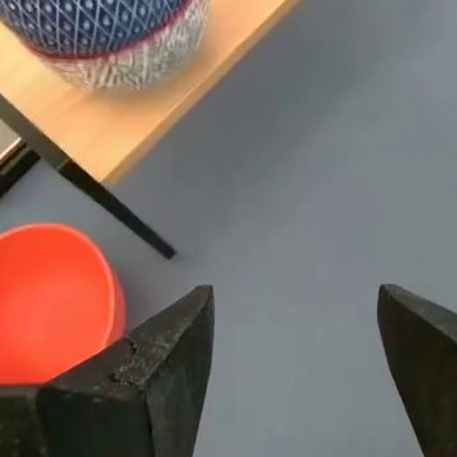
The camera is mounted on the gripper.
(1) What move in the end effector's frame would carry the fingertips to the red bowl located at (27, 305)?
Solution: 226 millimetres left; 138 millimetres down; 236 millimetres forward.
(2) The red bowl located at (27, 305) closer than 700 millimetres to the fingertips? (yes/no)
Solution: Yes.
